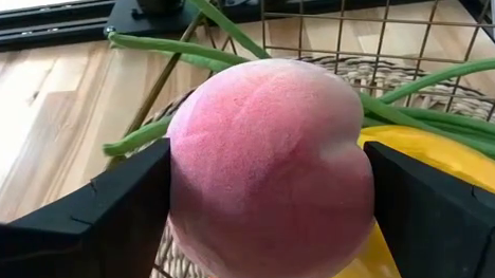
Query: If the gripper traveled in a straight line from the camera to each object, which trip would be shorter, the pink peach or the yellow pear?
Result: The pink peach.
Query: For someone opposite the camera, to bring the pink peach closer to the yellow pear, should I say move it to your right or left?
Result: Left.
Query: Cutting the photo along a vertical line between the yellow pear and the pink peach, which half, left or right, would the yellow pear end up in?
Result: Right.
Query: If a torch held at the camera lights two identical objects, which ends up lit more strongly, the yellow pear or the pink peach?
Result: The pink peach.
